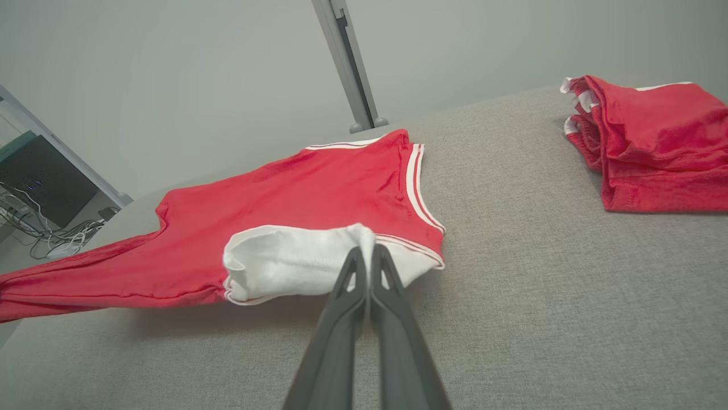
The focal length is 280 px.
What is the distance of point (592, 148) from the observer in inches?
10.47

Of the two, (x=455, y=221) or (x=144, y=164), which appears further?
(x=144, y=164)

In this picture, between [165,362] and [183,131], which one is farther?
[183,131]

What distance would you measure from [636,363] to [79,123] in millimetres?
1337

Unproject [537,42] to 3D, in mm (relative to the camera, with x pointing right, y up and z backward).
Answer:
(405, 421, -622)

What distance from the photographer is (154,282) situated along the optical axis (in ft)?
0.815

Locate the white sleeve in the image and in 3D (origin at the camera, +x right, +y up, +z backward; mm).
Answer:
(284, 264), at (-38, -19, -139)

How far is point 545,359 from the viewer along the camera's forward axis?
18.0cm

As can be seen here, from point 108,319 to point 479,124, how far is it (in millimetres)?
547

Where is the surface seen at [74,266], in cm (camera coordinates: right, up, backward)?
(-28.6, -4.0, -27.2)

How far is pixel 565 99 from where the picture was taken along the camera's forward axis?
1.217 ft

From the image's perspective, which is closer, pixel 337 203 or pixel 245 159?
pixel 337 203

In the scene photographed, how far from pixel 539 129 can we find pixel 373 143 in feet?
0.683

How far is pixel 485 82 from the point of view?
0.695m

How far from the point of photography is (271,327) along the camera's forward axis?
10.27 inches

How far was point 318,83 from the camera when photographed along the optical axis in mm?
735

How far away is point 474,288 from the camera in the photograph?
22.3cm

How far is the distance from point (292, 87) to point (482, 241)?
2.279 ft
